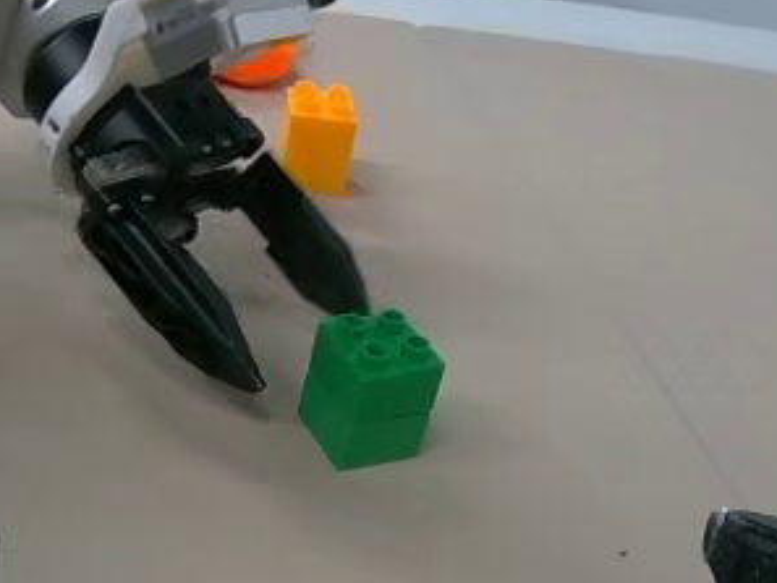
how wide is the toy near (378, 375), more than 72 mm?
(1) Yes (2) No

(2)

